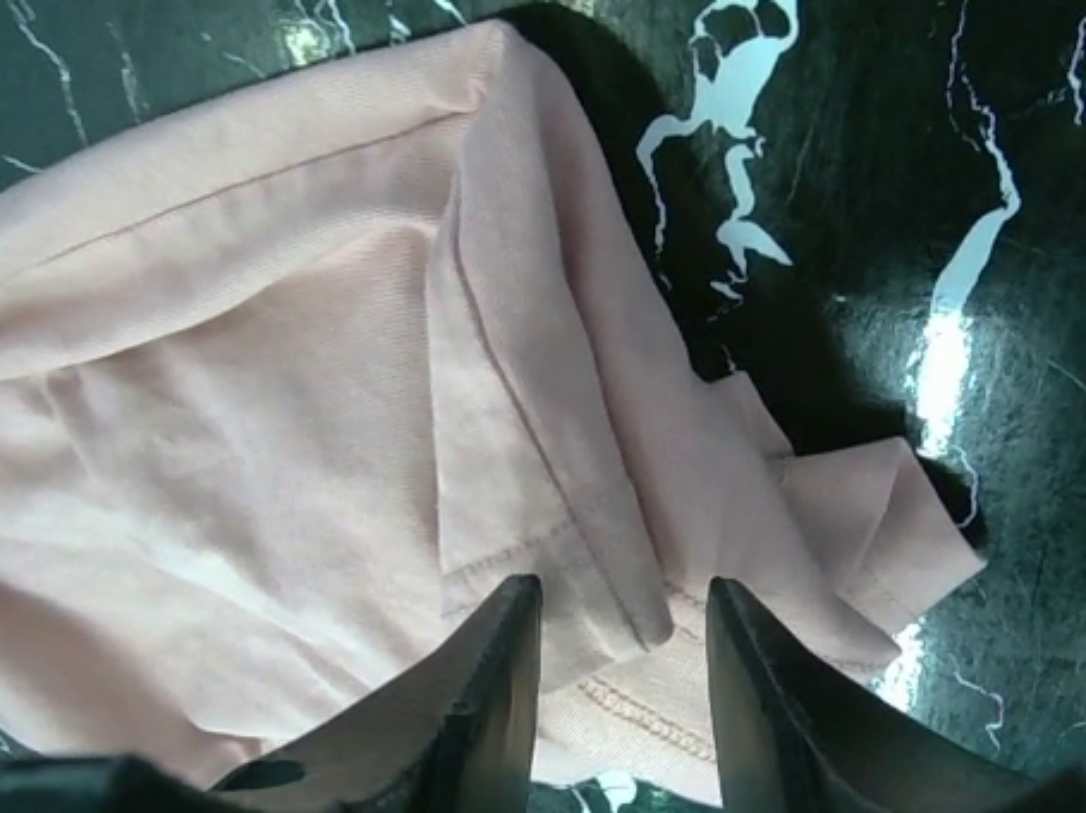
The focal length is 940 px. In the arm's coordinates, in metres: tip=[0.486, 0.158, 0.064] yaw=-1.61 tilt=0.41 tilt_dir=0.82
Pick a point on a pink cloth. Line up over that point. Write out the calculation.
Pink cloth: at (316, 357)
Going straight down, the gripper lands at: (621, 594)
Error right in the picture ≈ -0.077 m
Error up in the picture ≈ 0.013 m
Picture right, in the arm's axes = (cos(yaw), sin(yaw)) = (cos(-1.61), sin(-1.61)) = (-0.039, -0.999)
Picture up, in the arm's axes = (-sin(yaw), cos(yaw)) = (0.999, -0.039)
Move = error right * picture right + error up * picture up = -0.077 * (-0.039, -0.999) + 0.013 * (0.999, -0.039) = (0.016, 0.076) m
Target = tip + move = (0.486, 0.158) + (0.016, 0.076) = (0.502, 0.234) m
Length of the move = sqrt(0.016^2 + 0.076^2) = 0.078 m
Lined up already (within 0.02 m)? 0.078 >= 0.02, so no
